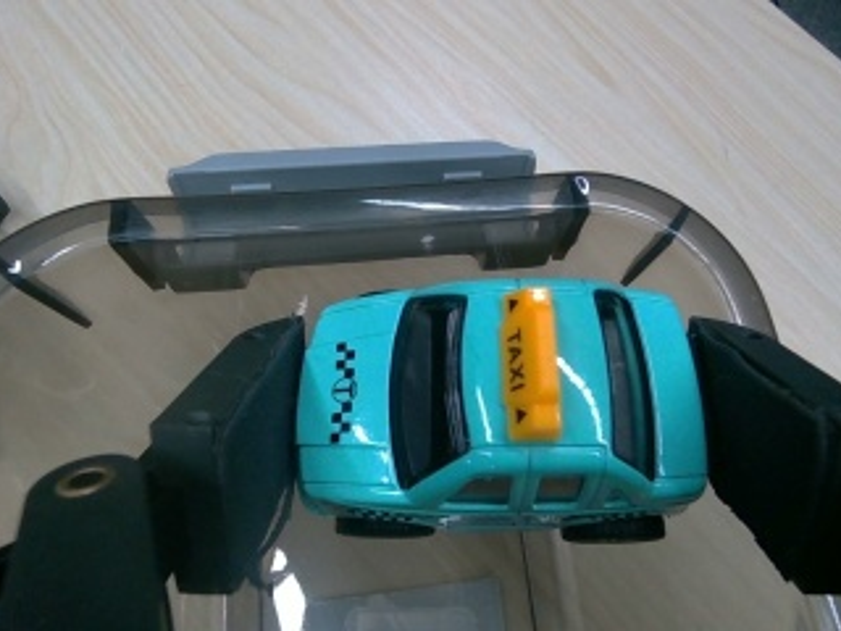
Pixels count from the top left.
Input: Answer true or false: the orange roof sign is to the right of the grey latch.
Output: True.
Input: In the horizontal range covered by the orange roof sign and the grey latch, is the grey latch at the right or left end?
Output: Left.
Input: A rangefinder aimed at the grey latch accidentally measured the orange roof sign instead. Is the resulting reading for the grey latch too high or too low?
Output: Too low.
